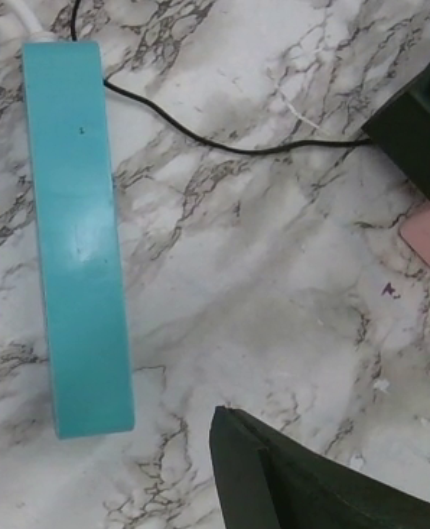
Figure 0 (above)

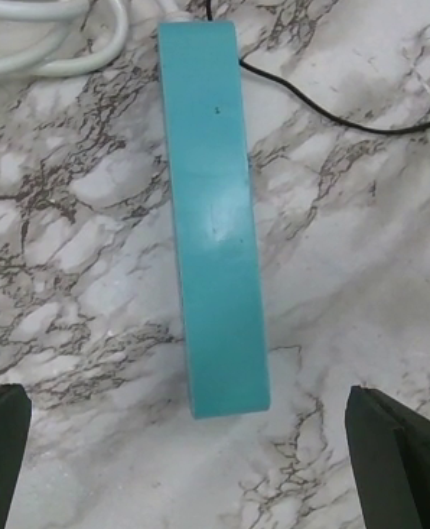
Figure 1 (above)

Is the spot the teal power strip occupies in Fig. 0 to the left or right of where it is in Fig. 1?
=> left
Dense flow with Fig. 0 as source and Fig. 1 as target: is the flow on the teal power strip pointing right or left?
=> right
